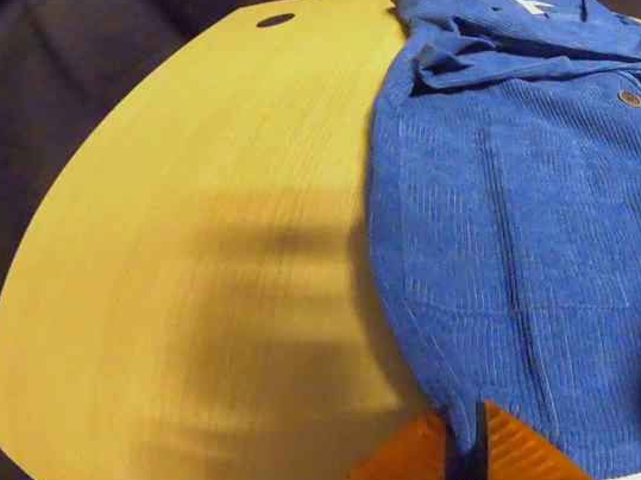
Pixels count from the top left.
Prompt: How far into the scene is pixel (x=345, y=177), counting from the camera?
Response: 0.230 m.

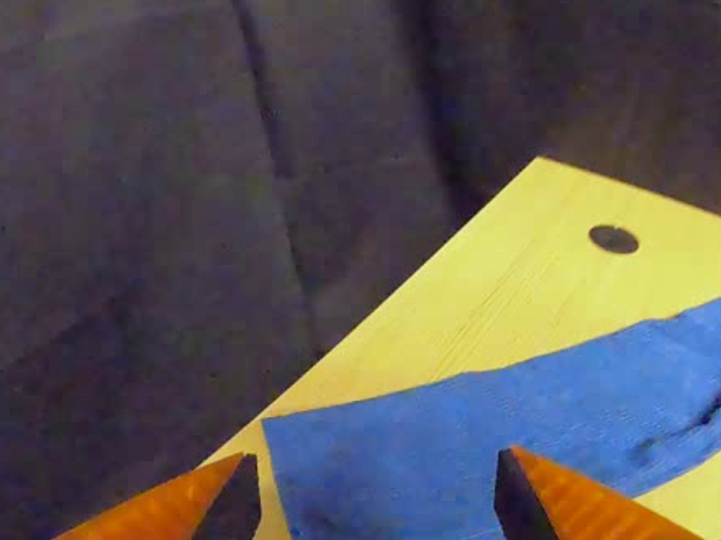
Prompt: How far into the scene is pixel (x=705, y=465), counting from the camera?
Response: 0.277 m.

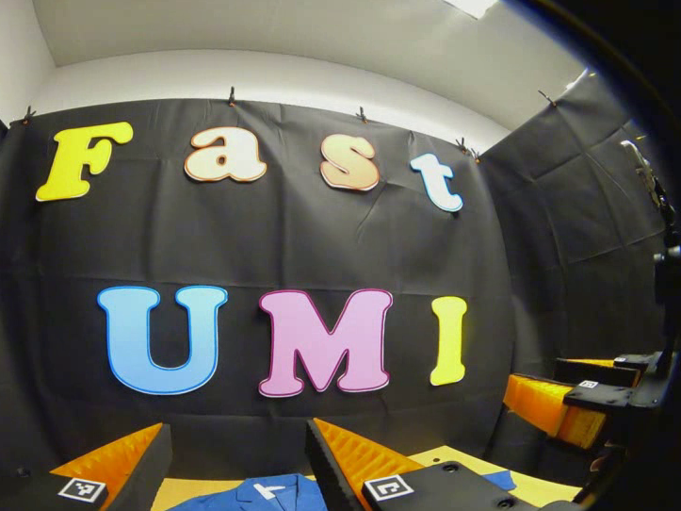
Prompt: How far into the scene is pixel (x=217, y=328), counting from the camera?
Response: 0.687 m.

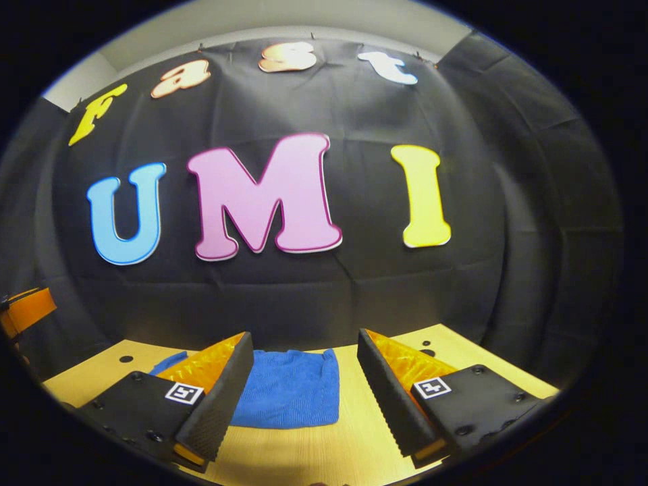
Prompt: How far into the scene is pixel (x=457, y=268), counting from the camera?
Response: 0.541 m.

